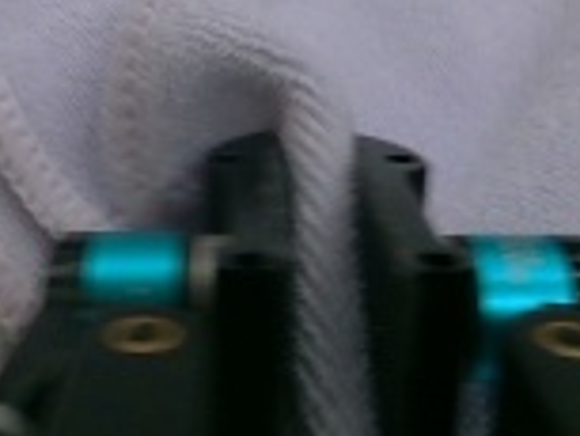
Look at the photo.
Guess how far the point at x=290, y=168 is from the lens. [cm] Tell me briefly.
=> 9.7 centimeters from the camera.
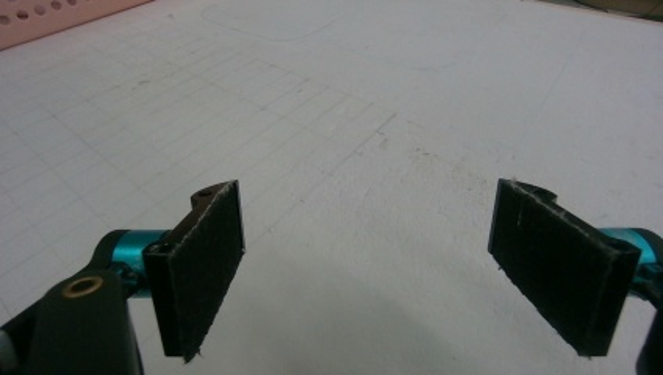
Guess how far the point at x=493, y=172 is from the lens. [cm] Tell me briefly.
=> 18.7 centimeters from the camera.
